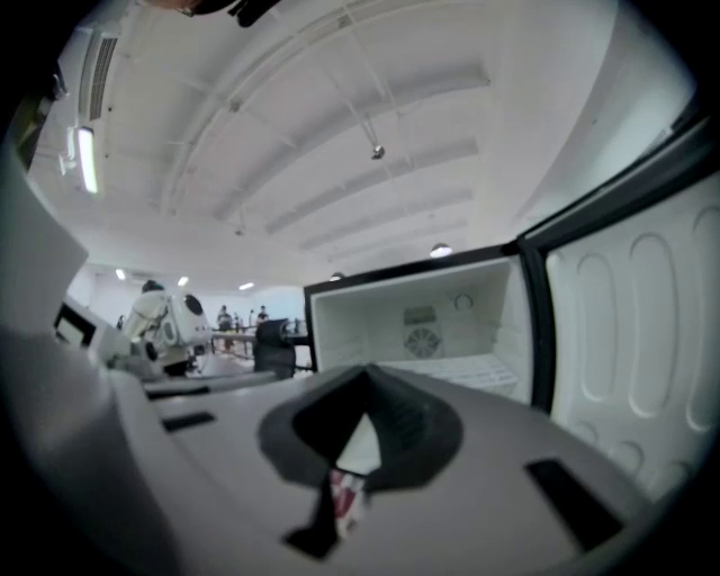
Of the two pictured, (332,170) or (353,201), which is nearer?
(332,170)

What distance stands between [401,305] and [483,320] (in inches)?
8.47

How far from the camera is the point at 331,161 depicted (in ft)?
8.071

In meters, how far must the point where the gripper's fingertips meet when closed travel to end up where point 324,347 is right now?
0.245

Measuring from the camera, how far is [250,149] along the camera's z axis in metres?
1.929

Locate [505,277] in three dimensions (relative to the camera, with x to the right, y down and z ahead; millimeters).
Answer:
(233, -12, 229)

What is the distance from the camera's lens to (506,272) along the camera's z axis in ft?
0.721

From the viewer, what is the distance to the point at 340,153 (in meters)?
2.335

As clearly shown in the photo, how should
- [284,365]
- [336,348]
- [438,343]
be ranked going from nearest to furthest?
[336,348], [438,343], [284,365]

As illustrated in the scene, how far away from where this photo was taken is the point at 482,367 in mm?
284

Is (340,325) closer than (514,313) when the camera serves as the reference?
No

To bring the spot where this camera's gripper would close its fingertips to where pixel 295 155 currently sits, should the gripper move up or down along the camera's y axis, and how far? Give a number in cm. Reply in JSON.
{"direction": "up", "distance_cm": 214.0}

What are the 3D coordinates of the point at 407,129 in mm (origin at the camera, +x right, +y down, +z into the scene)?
(670, -2301, 1958)

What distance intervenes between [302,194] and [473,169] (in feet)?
11.298

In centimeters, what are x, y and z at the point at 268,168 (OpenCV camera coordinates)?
(-161.8, -200.0, 235.5)

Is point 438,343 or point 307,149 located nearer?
point 438,343

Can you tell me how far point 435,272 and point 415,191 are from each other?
370.1cm

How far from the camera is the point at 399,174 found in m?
2.837

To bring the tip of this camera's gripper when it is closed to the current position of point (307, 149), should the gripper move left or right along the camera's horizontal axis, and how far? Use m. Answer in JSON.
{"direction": "left", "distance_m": 0.852}

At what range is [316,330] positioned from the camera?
12.74 inches

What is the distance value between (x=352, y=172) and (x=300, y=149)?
98.6cm

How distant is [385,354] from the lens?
46.0cm

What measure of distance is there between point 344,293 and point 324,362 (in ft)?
0.489

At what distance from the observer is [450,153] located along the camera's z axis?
2369mm

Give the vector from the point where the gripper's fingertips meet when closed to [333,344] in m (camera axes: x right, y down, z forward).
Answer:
(-0.056, 0.078, 0.248)

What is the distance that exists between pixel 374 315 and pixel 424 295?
0.509ft

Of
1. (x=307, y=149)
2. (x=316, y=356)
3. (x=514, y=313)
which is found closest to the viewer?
(x=514, y=313)
